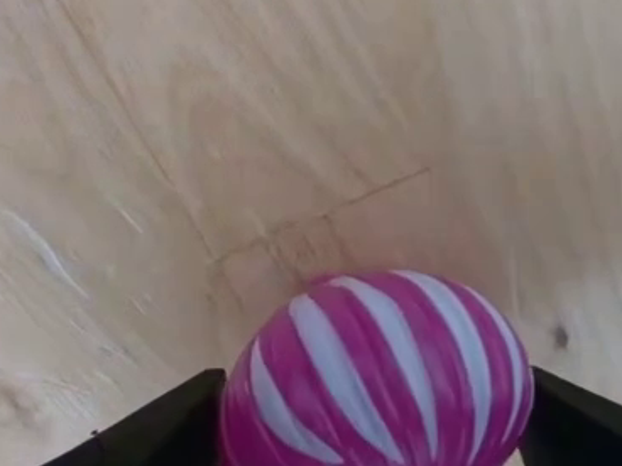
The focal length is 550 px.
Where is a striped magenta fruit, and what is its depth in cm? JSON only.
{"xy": [377, 394], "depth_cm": 7.6}
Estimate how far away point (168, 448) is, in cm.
7.4
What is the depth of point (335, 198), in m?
0.111
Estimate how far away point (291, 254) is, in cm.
11.7
